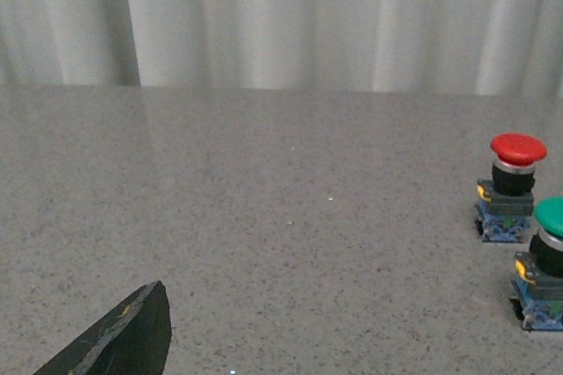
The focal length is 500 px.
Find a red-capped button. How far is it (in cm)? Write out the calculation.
Position in the image: (519, 150)
Edge pixels: (490, 146), (547, 153)
Span in the image = √((547 − 490)² + (153 − 146)²) = 57 px
Actual span ≈ 3.8 cm
Distance from the camera = focal length × actual span / span in the image = 500 × 3.8 / 57 = 33.3 cm
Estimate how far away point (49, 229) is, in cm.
38.9
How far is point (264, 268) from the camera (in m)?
0.35
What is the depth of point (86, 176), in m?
0.47
